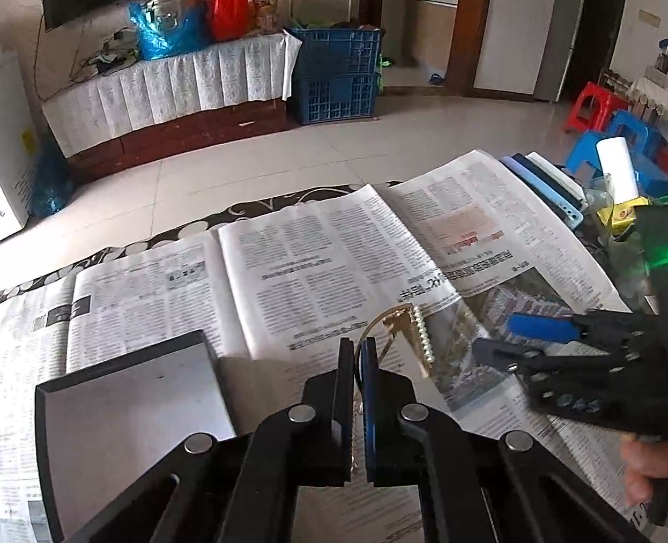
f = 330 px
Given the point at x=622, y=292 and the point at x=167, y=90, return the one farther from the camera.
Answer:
the point at x=167, y=90
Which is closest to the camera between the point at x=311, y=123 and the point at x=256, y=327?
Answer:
the point at x=256, y=327
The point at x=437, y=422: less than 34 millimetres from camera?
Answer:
nope
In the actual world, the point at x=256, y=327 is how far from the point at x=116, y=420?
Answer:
~148 millimetres
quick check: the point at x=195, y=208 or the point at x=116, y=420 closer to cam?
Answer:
the point at x=116, y=420
